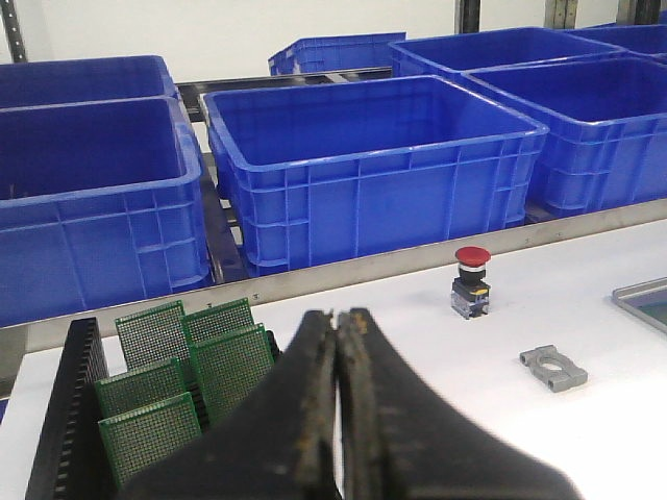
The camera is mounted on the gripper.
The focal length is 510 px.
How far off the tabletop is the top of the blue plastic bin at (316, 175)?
8.3 inches
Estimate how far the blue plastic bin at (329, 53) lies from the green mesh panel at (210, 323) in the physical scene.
61.8 inches
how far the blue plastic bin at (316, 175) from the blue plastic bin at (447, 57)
33.3 inches
